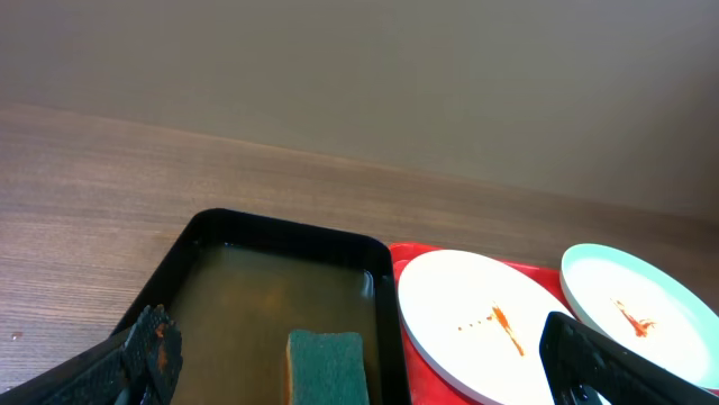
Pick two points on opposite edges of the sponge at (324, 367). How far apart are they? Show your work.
Real size ≈ 4.9 cm
Opposite edges: (289, 367), (363, 367)
Size in the image = 363 − 289 = 74 px
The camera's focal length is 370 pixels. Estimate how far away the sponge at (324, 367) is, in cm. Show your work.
Distance = focal length × real size ÷ size in the image = 370 × 4.9 ÷ 74 = 24.5 cm
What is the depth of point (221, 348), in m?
0.267
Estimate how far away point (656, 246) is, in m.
0.622
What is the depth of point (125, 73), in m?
0.519
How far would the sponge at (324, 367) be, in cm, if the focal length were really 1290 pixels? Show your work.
Distance = focal length × real size ÷ size in the image = 1290 × 4.9 ÷ 74 = 85.4 cm
